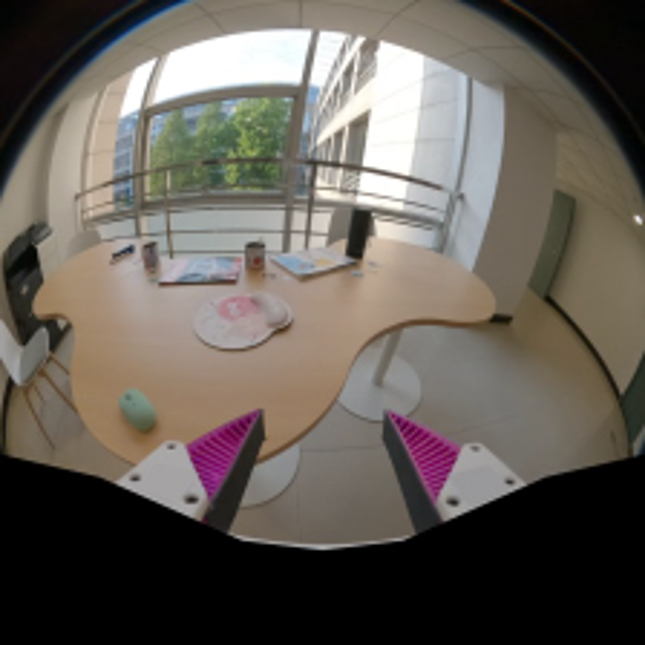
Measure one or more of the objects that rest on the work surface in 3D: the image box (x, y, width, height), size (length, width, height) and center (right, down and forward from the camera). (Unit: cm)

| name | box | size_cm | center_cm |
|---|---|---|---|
| green computer mouse | [118, 389, 37, 43] | [9.2, 5.8, 3.2] | [-32.5, 15.5, 33.0] |

